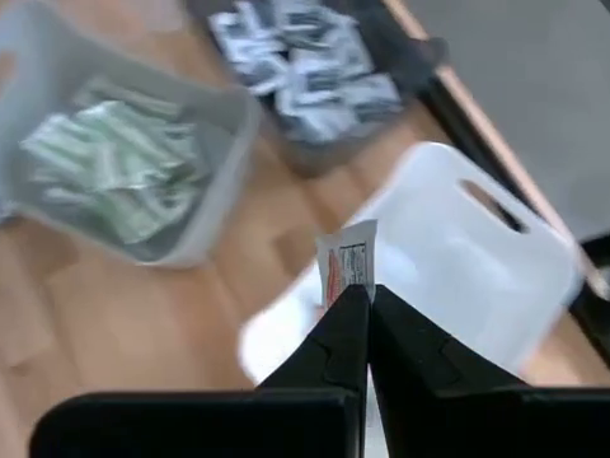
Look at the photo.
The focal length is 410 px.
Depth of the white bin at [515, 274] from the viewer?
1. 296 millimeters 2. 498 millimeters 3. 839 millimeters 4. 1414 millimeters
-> 1.
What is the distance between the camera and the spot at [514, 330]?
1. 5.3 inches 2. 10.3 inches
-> 2.
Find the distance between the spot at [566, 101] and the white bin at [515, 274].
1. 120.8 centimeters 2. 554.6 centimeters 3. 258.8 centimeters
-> 1.
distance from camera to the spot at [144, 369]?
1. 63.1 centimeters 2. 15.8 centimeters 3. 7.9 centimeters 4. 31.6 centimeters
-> 4.
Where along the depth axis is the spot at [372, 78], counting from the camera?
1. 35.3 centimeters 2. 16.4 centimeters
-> 1.
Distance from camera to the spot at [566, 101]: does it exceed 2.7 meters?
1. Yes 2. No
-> 2.
